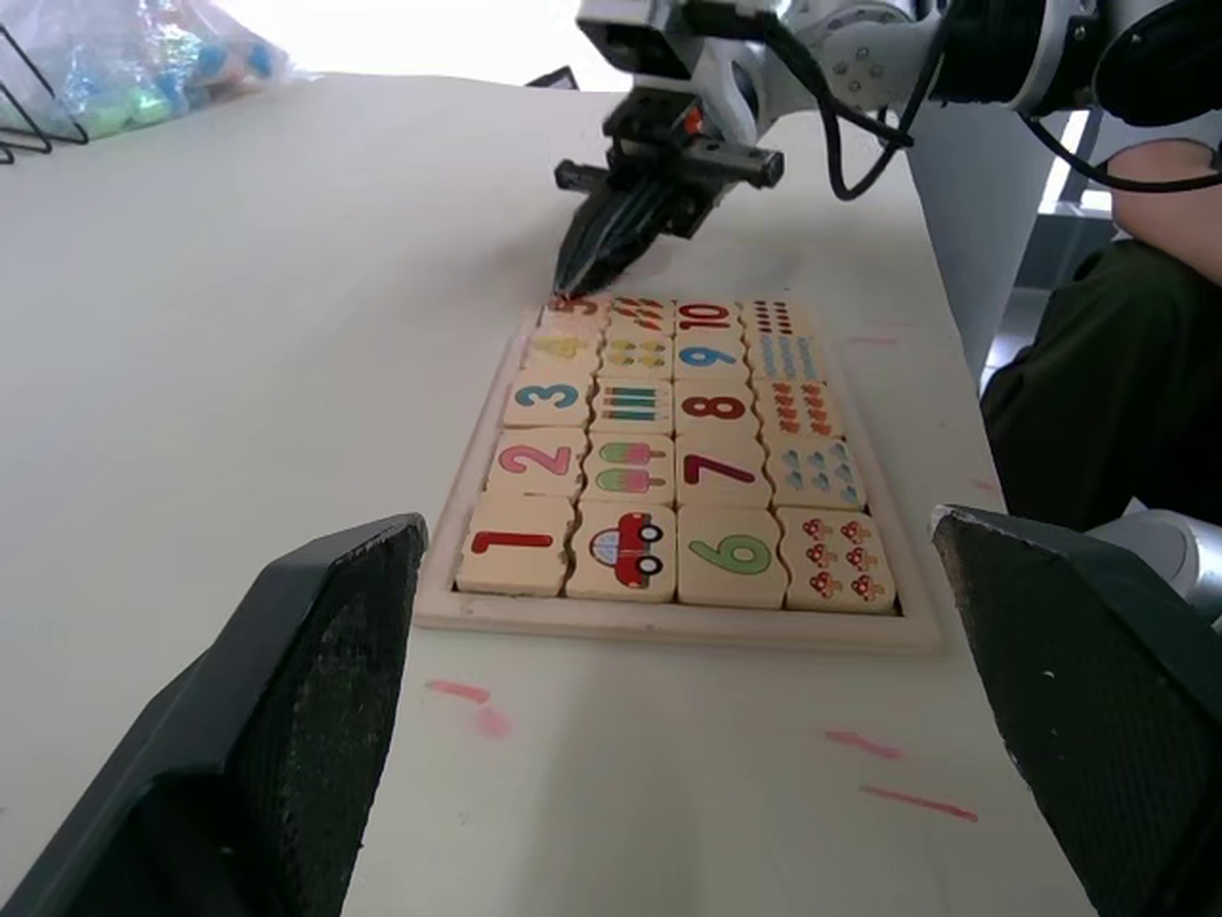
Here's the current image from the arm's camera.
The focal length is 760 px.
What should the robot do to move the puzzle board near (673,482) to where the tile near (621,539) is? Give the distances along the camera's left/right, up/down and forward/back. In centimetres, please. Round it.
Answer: Left 2 cm, down 1 cm, back 2 cm.
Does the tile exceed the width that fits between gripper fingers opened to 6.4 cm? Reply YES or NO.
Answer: NO.
